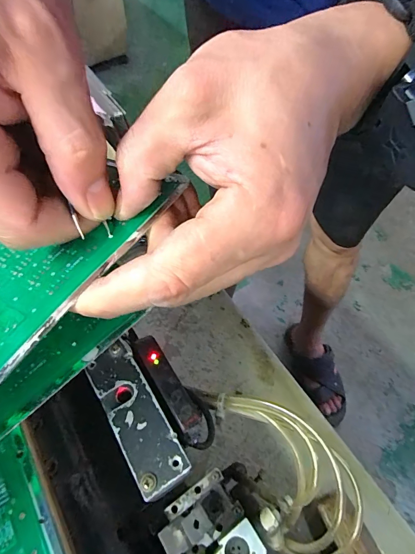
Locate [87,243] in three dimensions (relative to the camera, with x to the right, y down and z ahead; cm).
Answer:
(-5.3, -1.5, 15.2)

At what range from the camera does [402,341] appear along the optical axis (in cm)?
118.9

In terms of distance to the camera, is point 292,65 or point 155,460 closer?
point 292,65

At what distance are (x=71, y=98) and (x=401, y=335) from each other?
1.33 metres

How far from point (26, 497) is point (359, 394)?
3.517ft

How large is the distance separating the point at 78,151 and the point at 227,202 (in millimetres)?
58

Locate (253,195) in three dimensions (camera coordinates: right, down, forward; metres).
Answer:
(0.015, -0.027, 0.115)

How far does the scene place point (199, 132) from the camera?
12.5cm

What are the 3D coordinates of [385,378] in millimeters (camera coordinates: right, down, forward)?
(553, 314, 1094)

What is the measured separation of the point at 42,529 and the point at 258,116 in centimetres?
17.9

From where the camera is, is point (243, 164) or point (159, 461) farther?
point (159, 461)

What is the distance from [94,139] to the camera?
127 millimetres

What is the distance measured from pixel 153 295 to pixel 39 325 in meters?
0.04

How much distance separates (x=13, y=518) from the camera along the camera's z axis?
145 mm

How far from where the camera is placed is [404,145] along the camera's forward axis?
0.14 m

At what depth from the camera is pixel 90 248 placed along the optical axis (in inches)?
5.91

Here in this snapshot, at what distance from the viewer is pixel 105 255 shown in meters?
0.14

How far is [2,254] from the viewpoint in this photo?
0.519 ft

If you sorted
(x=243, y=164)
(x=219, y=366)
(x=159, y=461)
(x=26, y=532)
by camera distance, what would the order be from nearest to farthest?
(x=243, y=164), (x=26, y=532), (x=159, y=461), (x=219, y=366)

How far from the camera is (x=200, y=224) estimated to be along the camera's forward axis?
11.8 cm

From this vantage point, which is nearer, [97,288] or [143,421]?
[97,288]

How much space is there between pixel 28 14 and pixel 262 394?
33.7 centimetres

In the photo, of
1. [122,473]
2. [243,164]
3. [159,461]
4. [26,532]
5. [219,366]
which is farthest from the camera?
[219,366]
